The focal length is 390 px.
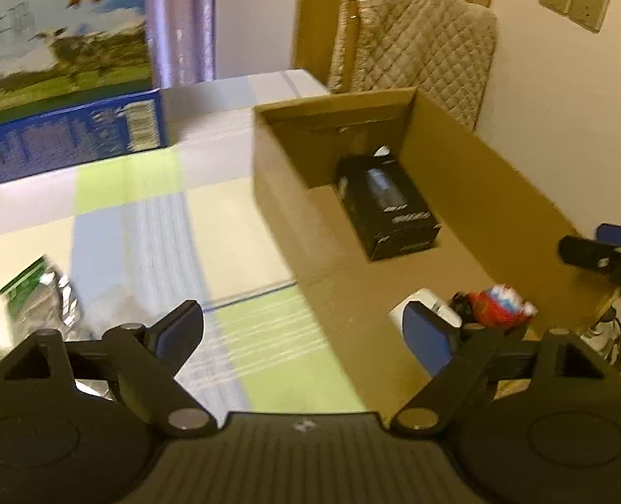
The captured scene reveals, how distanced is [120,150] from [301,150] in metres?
0.258

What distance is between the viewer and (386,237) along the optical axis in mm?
394

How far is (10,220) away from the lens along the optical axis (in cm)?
39.1

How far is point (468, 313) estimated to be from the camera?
351mm

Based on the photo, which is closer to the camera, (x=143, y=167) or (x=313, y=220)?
(x=313, y=220)

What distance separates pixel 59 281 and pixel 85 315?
0.043 m

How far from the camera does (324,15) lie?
0.641 m

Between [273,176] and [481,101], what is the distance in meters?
0.778

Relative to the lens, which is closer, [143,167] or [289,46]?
[143,167]

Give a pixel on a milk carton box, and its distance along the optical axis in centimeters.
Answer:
(52, 42), 33.4 centimeters

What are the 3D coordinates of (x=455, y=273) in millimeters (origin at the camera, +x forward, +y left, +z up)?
(423, -164, -27)

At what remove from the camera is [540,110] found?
73.6cm

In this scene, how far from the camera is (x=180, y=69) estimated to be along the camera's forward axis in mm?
1346

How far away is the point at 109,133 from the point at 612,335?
0.895 meters

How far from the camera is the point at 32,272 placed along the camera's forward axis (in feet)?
1.037

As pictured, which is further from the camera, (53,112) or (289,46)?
(289,46)

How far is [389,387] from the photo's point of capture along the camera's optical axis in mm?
301

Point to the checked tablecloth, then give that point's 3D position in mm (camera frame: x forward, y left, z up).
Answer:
(131, 221), at (422, 208, 32)

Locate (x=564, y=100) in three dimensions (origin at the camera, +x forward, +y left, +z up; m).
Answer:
(0.671, -0.553, 0.311)
